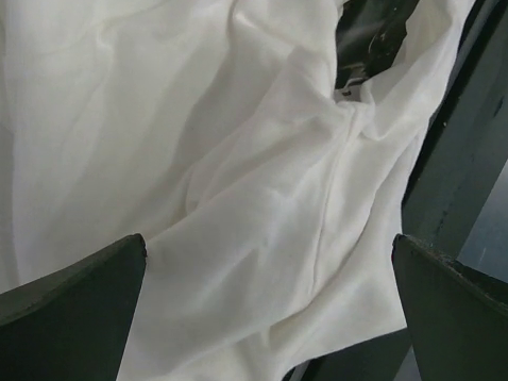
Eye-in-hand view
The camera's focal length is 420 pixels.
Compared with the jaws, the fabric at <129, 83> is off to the left.
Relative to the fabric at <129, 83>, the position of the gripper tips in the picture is lower.
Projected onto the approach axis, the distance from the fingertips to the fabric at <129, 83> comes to 6 cm.
